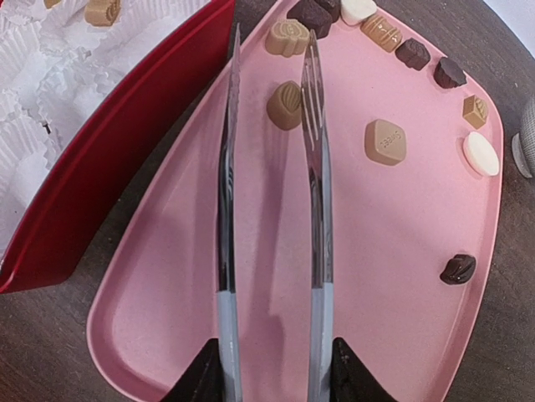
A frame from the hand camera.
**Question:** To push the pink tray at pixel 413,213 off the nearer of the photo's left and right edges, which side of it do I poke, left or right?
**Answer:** left

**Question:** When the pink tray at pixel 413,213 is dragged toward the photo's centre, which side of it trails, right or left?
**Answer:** right

